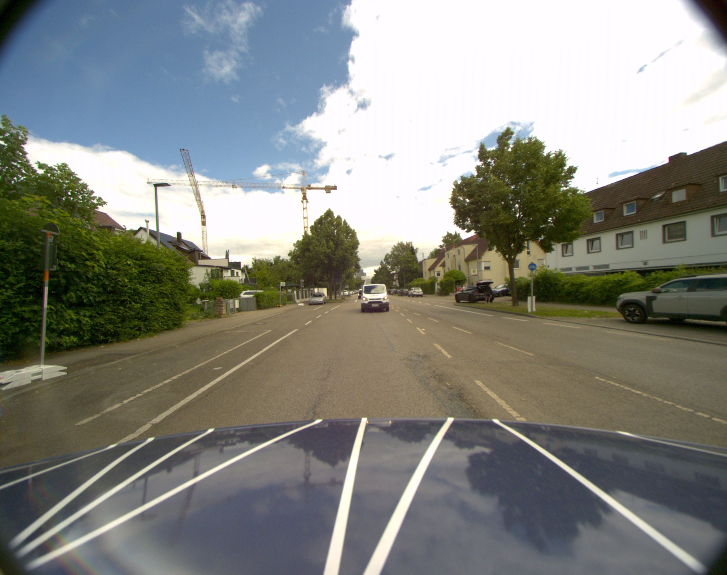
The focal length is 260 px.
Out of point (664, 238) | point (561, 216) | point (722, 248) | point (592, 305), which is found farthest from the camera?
point (664, 238)

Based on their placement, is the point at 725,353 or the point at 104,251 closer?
the point at 725,353

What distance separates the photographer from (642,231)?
21120 mm

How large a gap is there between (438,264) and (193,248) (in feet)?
163

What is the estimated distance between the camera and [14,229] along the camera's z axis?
216 inches

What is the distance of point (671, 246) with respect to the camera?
19.4 metres

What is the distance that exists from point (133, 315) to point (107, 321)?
758 mm

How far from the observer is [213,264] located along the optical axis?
3781 cm

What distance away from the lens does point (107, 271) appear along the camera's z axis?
7491 mm

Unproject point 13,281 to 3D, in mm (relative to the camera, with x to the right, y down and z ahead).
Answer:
(-7600, -189, 5517)

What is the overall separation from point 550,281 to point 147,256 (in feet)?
79.2

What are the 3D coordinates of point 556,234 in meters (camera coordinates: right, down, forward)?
(10.67, -3.11, 14.21)

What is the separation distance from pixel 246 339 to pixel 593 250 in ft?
110

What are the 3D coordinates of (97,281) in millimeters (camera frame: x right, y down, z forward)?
(-7505, -245, 7156)

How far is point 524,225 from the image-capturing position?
46.9 feet

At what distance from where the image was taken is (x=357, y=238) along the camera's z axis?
35739 millimetres

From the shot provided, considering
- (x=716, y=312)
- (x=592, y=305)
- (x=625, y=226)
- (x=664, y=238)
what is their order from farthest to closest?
1. (x=625, y=226)
2. (x=664, y=238)
3. (x=592, y=305)
4. (x=716, y=312)

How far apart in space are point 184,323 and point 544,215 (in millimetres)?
18198

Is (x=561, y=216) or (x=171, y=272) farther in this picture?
(x=561, y=216)

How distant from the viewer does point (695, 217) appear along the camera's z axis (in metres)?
18.1

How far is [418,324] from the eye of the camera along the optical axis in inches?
472

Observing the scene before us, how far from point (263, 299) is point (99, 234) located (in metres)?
14.3

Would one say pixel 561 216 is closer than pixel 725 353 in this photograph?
No
